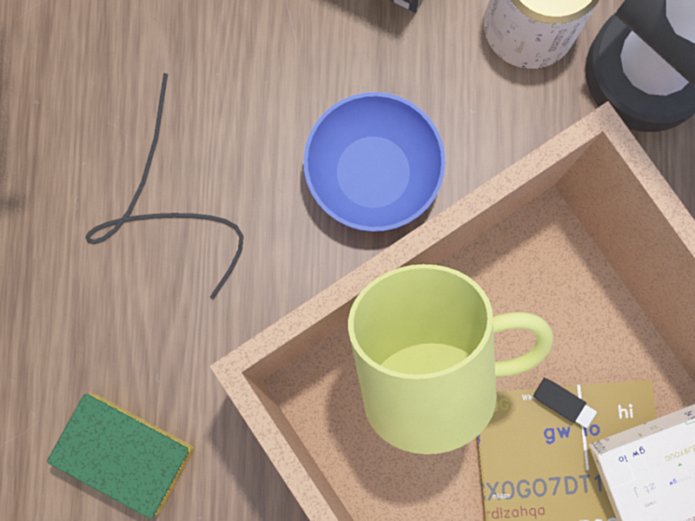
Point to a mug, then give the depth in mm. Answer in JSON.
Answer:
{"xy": [427, 340], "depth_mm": 736}

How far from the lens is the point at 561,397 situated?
81.1cm

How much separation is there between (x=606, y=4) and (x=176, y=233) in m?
0.388

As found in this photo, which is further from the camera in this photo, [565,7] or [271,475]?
[271,475]

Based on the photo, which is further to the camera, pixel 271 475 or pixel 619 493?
pixel 271 475

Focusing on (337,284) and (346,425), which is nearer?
(337,284)

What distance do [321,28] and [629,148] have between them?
0.296 m

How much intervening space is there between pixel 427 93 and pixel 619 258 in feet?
0.651

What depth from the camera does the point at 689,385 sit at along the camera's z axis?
32.99 inches

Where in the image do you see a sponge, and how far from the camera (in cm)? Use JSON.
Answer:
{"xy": [120, 455], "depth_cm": 80.1}

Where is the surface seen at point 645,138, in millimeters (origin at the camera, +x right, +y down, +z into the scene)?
(235, -96, 868)

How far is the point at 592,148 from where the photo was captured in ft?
2.393

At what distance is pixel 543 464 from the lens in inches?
32.11

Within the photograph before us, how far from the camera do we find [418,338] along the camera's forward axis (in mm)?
733

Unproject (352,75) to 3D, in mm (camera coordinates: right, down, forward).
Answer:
(4, -147, 875)

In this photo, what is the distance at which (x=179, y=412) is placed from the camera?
32.99 inches

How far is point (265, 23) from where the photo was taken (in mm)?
881

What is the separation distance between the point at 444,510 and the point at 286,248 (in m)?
0.232

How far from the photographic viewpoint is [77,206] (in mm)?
860
